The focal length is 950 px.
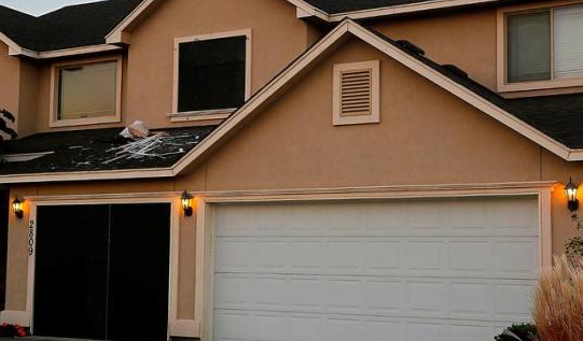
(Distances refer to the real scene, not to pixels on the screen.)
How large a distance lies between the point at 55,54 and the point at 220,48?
416cm

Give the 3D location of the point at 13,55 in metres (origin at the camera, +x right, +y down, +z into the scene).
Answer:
(-5.82, -2.42, 19.61)

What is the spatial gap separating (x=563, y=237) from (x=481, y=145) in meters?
1.62

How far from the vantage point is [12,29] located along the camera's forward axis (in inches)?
795

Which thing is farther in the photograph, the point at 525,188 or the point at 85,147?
the point at 85,147

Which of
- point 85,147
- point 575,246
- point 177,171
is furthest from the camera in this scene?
point 85,147

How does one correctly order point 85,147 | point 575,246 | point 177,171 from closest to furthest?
point 575,246 → point 177,171 → point 85,147

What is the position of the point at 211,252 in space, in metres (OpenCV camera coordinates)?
(-1.26, 1.30, 14.98)

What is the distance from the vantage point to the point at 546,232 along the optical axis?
12299 mm

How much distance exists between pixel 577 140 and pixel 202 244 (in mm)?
5966

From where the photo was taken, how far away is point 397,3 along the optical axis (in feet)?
53.9

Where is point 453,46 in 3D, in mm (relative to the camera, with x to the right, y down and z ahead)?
(2721, -2089, 16012)

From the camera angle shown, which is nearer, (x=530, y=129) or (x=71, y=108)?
(x=530, y=129)

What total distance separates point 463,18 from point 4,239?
1048 cm

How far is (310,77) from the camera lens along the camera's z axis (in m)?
14.1

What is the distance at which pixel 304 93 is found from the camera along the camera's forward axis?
14.2 metres

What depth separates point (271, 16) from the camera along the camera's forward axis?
1708 cm

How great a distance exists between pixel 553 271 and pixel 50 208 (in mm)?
10777

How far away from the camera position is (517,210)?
1270 cm

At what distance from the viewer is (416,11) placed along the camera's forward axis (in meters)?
16.1

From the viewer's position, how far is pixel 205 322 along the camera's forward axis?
48.7 feet

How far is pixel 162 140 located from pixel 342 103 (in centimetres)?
419

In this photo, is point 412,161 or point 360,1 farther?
point 360,1
